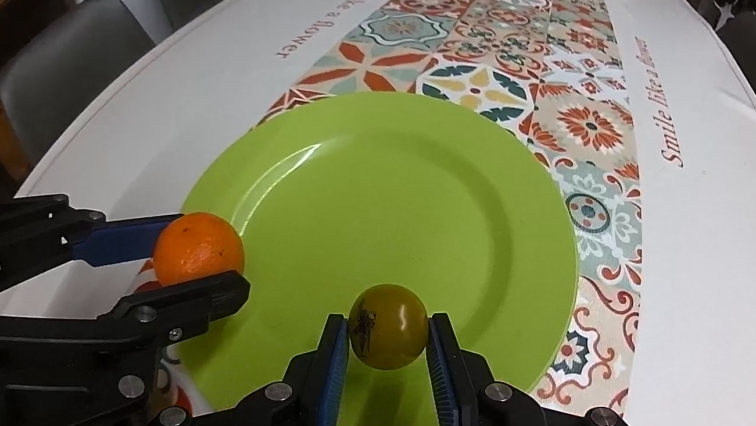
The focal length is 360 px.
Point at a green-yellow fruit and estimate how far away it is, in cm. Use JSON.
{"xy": [387, 325], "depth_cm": 10.9}
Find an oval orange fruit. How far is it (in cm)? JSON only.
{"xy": [196, 245], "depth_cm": 12.7}
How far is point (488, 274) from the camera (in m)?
0.177
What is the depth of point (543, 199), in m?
0.185
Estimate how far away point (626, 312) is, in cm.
16.6
